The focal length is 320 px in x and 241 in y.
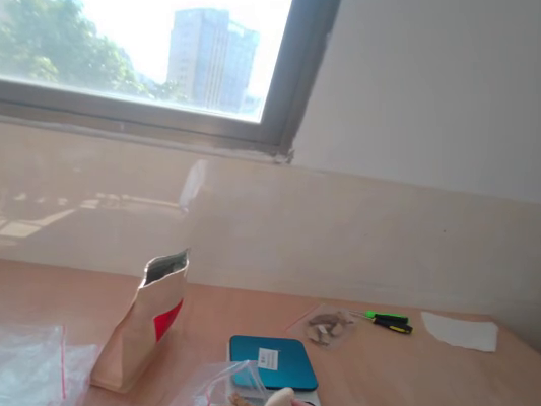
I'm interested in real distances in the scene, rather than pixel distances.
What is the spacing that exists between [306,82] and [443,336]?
699 millimetres

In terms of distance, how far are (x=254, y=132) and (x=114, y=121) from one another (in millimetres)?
248

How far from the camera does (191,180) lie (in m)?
1.410

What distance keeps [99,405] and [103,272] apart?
44.2 cm

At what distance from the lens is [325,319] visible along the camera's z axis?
2.051 feet

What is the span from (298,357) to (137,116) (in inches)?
24.11

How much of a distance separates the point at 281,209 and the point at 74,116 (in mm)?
443

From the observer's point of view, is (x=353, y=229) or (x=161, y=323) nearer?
(x=161, y=323)

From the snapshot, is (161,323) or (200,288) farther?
(200,288)

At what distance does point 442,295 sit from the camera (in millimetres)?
737

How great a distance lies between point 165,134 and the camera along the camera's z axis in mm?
632

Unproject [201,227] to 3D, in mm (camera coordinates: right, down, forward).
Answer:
(-167, 77, 775)

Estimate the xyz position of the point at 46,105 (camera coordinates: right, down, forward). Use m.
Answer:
(-0.387, -0.218, 0.598)

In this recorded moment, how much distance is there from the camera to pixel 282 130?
0.648 metres

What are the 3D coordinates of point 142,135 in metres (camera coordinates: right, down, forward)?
(-0.234, -0.157, 0.627)

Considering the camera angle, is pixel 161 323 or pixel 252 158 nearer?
pixel 161 323

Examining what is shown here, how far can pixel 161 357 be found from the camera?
43.9 centimetres

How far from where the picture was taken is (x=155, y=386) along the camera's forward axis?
369 mm

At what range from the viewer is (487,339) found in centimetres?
66.6

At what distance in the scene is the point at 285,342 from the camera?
0.501 metres

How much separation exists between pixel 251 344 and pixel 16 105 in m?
0.678
